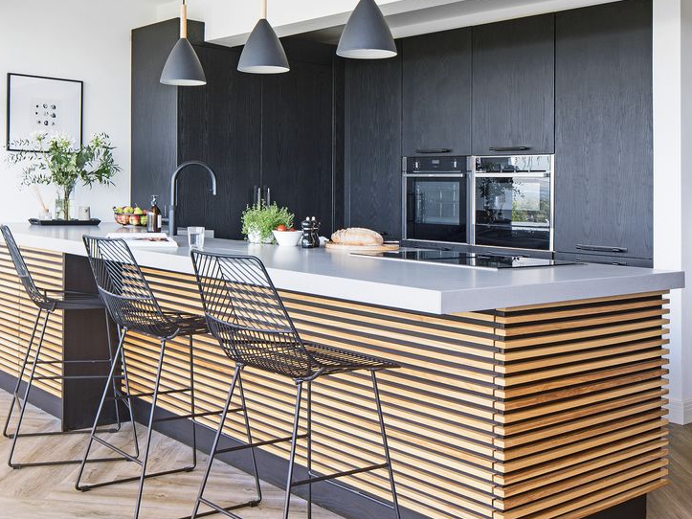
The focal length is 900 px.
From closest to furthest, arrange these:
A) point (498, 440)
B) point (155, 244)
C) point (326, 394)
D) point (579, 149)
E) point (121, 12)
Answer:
point (498, 440)
point (326, 394)
point (155, 244)
point (579, 149)
point (121, 12)

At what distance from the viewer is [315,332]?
3.10 meters

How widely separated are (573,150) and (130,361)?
9.40 ft

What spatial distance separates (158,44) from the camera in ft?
20.2

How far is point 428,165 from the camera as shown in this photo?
6281 millimetres

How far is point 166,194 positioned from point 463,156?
203cm

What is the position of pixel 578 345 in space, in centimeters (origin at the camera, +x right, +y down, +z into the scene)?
(68, 25, 268)

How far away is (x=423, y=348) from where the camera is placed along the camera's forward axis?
2.73 meters

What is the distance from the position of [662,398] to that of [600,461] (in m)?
0.34

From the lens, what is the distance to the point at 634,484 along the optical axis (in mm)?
2958

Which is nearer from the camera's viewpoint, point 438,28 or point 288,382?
point 288,382

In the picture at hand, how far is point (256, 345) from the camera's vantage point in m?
2.73

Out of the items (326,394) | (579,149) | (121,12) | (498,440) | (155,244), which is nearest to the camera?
(498,440)

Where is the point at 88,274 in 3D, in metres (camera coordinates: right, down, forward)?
(-1.26, 0.07, 4.33)

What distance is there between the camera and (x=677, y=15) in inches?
178

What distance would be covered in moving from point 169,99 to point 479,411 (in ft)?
13.5

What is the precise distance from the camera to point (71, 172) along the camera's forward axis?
5.54 metres

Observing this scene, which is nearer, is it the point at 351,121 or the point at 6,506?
the point at 6,506

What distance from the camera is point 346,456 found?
9.91ft

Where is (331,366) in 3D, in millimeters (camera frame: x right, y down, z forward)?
(-41, 301, 2523)

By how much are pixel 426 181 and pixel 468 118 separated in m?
0.55

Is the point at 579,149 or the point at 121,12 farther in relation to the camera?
the point at 121,12

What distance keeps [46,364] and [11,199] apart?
1832 mm
